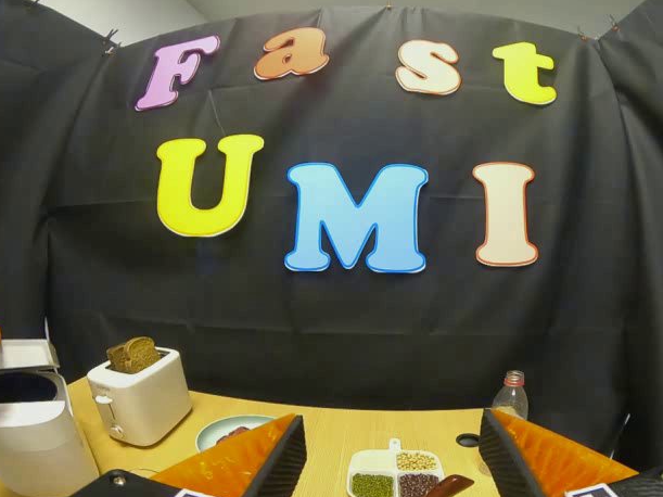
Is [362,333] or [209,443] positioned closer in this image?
[209,443]

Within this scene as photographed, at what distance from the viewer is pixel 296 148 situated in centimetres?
89.9

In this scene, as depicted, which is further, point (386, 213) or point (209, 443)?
point (386, 213)

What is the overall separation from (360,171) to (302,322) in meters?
0.459

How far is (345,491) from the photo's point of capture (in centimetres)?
41.7

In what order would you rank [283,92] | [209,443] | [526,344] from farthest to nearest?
[283,92] > [526,344] > [209,443]

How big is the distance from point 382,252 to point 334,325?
9.33 inches

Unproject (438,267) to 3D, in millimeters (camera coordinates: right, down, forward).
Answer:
(261, 52, 817)

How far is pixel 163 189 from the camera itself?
0.910 meters

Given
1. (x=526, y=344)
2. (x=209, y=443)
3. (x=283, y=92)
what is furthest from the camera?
(x=283, y=92)

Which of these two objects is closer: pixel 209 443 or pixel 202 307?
pixel 209 443

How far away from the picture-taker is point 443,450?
0.509 metres

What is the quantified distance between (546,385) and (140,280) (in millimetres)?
1183

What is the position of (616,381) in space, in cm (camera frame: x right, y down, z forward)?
(68.5, 36.6, 57.1)

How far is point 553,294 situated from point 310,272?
2.083 ft

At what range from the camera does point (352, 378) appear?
83.0cm

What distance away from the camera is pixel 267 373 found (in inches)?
34.06

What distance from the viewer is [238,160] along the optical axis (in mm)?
905

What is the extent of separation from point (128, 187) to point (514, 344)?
48.05 inches

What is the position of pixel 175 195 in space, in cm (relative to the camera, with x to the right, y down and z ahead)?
(-44.9, -17.3, 90.9)

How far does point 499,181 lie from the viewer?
0.808 m

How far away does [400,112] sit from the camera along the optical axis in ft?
2.862

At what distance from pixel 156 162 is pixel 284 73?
0.483 m
